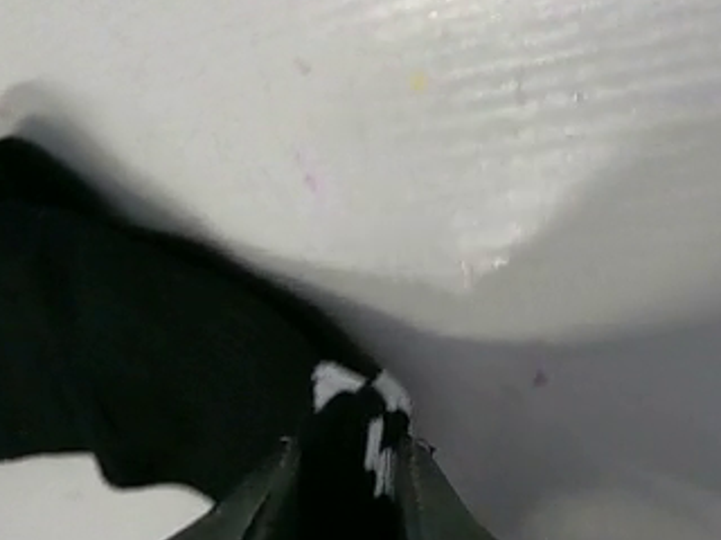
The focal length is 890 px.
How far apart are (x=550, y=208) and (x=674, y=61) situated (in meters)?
0.03

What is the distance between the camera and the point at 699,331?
12.9 cm

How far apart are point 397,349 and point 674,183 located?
0.07 metres

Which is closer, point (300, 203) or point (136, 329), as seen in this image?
point (300, 203)

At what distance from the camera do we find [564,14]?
0.406 ft

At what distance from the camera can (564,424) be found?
0.15m

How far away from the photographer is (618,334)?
137 mm

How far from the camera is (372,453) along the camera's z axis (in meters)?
0.17

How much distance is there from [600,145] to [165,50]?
89mm

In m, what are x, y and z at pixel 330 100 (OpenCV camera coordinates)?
(-0.005, -0.029, 0.155)

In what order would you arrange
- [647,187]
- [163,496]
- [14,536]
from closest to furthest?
[647,187], [163,496], [14,536]

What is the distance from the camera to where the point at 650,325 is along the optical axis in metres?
0.13

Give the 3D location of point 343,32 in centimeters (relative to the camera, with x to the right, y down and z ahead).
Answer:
(-0.3, -3.8, 14.8)

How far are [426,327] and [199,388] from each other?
0.07 meters

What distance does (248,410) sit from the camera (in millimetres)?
196

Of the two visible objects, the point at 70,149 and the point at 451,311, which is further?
the point at 70,149

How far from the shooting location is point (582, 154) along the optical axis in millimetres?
130

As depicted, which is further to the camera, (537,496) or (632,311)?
(537,496)

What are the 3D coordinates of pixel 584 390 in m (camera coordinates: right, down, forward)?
(0.037, 0.020, 0.146)

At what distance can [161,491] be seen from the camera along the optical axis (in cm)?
25.1

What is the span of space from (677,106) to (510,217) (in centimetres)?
3.2

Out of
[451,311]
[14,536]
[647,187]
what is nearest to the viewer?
[647,187]

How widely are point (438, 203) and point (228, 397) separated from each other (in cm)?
7.5
